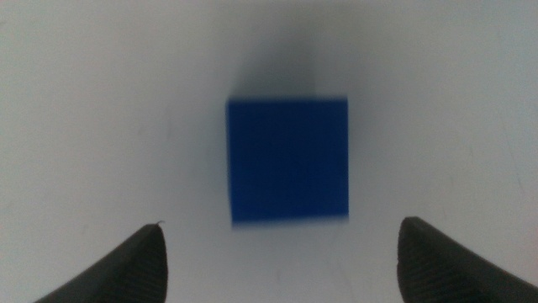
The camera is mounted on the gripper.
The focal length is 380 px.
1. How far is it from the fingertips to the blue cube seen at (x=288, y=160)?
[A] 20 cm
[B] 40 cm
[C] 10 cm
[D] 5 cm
[D] 5 cm
